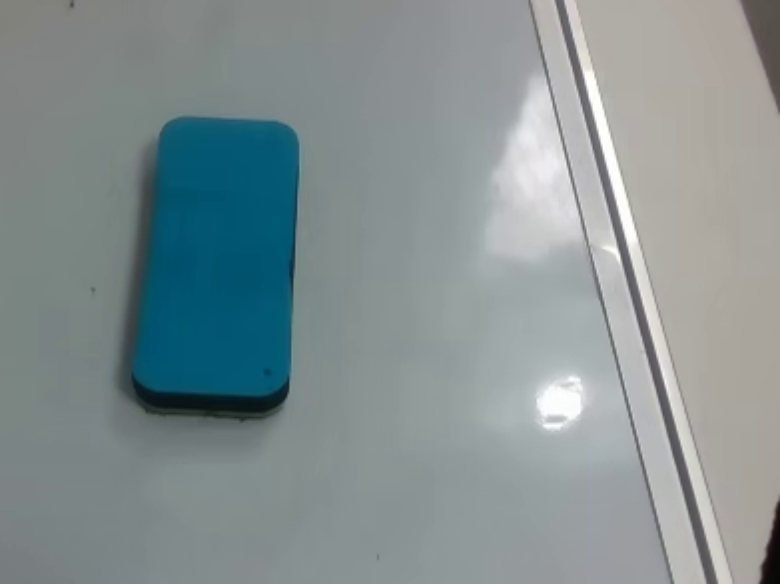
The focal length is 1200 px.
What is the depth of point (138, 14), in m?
0.48
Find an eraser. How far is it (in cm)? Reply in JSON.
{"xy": [214, 268], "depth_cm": 39.6}
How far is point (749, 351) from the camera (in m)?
0.40
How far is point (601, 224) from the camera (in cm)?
42.9
